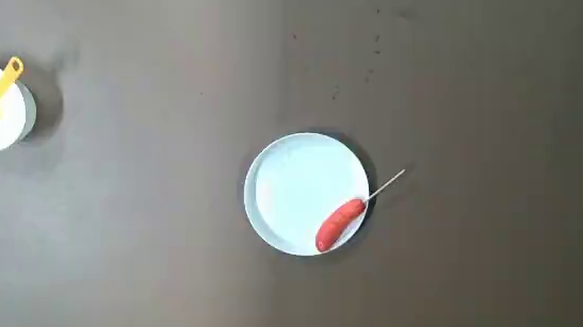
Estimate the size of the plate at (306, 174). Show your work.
Actual size ~ 18.2 cm
Edge pixels: (261, 236), (340, 142)
Size in pixels = sqrt((340 - 261)**2 + (236 - 142)**2) = 123 px
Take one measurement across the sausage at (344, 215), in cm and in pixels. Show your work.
Actual size ~ 9.7 cm
Edge pixels: (316, 247), (361, 198)
Size in pixels = sqrt((361 - 316)**2 + (247 - 198)**2) = 67 px
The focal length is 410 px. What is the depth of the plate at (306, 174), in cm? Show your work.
Depth = focal length * actual size / size in pixels = 410 * 18.2 / 123 = 60.7 cm
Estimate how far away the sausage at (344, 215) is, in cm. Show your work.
Depth = focal length * actual size / size in pixels = 410 * 9.7 / 67 = 59.4 cm
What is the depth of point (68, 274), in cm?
63.6
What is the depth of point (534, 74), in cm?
60.1
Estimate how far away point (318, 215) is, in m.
0.63
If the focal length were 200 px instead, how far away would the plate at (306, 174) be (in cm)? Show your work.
Depth = focal length * actual size / size in pixels = 200 * 18.2 / 123 = 29.6 cm
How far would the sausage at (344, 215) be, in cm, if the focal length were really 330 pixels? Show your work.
Depth = focal length * actual size / size in pixels = 330 * 9.7 / 67 = 47.8 cm
